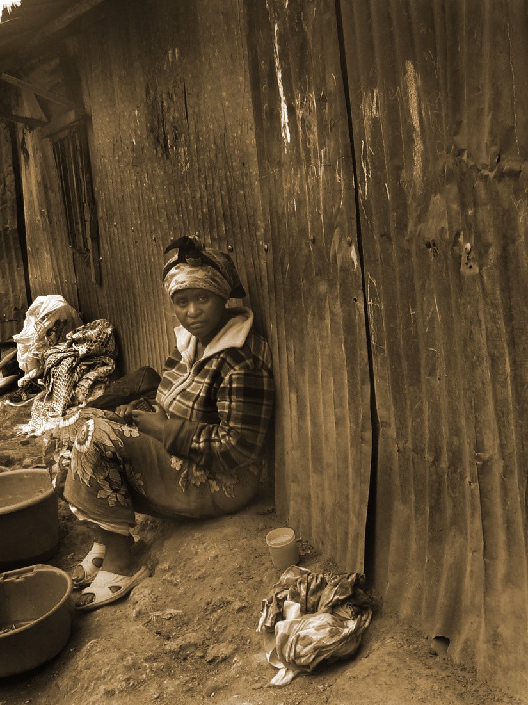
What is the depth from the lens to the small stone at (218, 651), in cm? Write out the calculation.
Edges: (204, 655), (236, 648)
Real size across the line of sight ≈ 13.1 cm
Size in pixels = √((236 − 204)² + (655 − 648)²) = 33 px
Focal length ≈ 750 px
Distance from the camera = focal length × real size ÷ size in pixels = 750 × 13.1 ÷ 33 = 297.7 cm
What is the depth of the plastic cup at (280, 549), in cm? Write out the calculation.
Edges: (277, 527), (288, 567)
Real size across the line of sight ≈ 17.8 cm
Size in pixels = √((288 − 277)² + (567 − 527)²) = 41 px
Distance from the camera = focal length × real size ÷ size in pixels = 750 × 17.8 ÷ 41 = 325.6 cm
